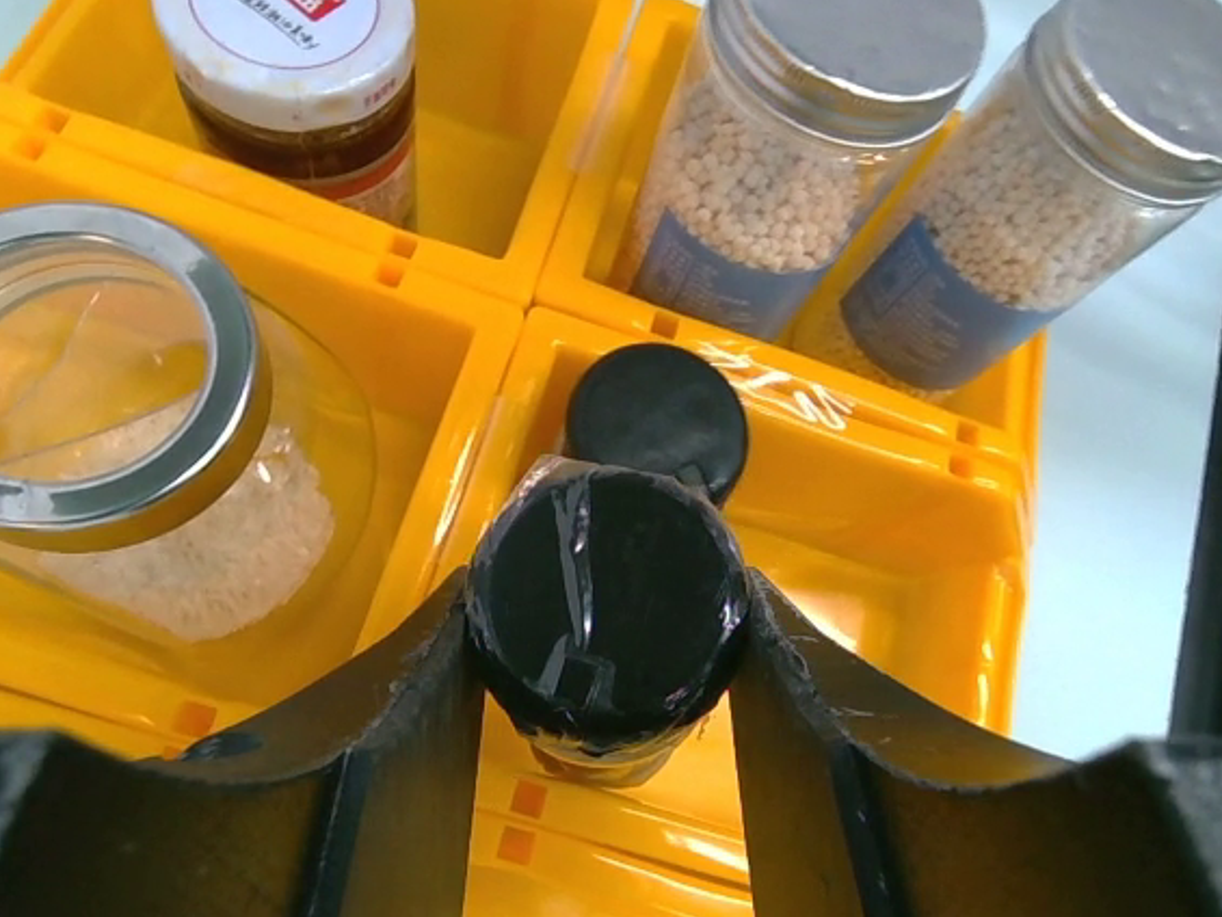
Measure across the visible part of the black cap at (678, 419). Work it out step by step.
True size ≈ 3.9 cm
Edge pixels: (578, 387), (747, 442)
Size in the image = √((747 - 578)² + (442 - 387)²) = 178 px
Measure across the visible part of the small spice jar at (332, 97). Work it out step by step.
True size ≈ 5.7 cm
Edge pixels: (182, 97), (414, 97)
Size in the image = 414 - 182 = 232 px
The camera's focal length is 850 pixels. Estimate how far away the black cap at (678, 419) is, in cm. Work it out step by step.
Distance from the camera = focal length · true size / size in the image = 850 · 3.9 / 178 = 18.6 cm
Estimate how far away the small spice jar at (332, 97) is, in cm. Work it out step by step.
Distance from the camera = focal length · true size / size in the image = 850 · 5.7 / 232 = 20.9 cm
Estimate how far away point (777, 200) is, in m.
0.197
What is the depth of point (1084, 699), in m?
0.306
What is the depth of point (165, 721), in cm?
17.1
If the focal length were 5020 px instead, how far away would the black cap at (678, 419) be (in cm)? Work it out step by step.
Distance from the camera = focal length · true size / size in the image = 5020 · 3.9 / 178 = 110.0 cm
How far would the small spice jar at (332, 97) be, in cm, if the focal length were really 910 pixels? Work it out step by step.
Distance from the camera = focal length · true size / size in the image = 910 · 5.7 / 232 = 22.4 cm
